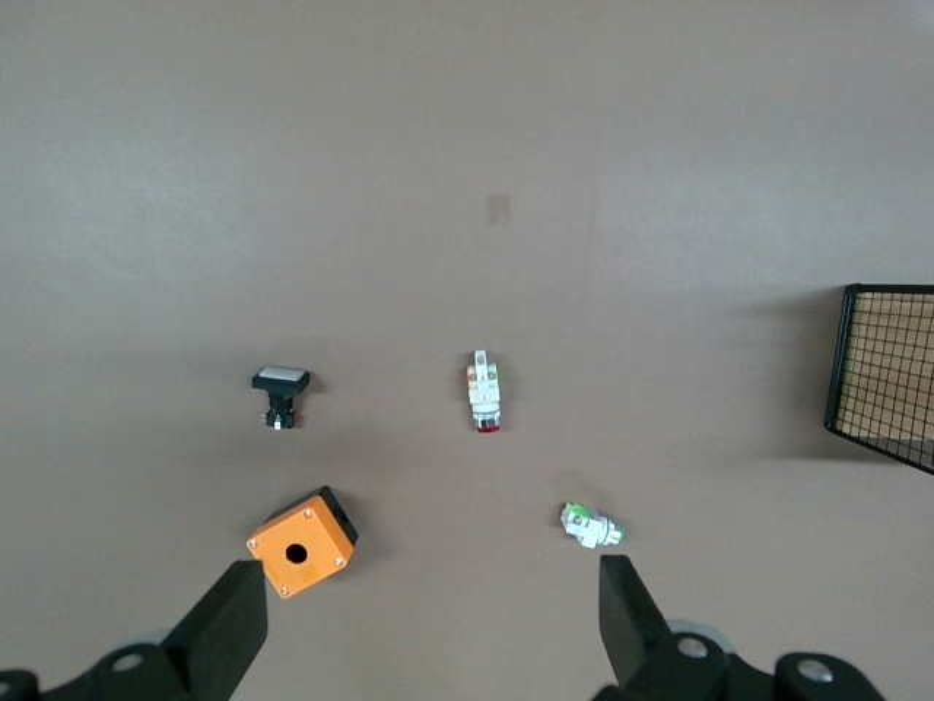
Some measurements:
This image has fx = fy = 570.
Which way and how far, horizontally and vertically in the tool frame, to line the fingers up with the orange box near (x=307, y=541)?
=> left by 15.2 centimetres, down by 15.2 centimetres
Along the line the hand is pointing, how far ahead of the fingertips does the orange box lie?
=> 37.8 centimetres
